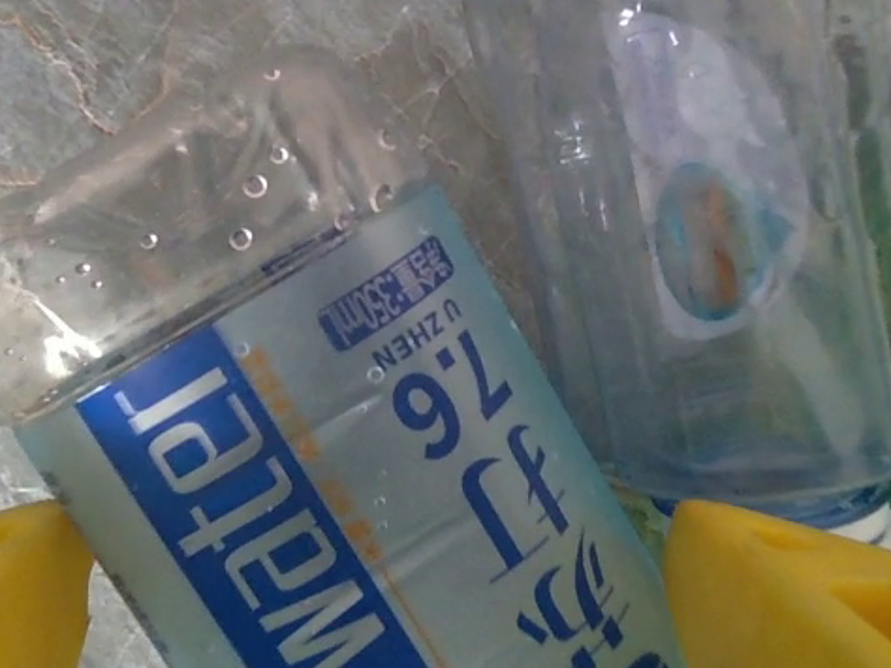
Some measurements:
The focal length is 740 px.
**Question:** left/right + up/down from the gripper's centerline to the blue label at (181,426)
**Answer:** It needs 2.2 cm to the left and 2.2 cm up.

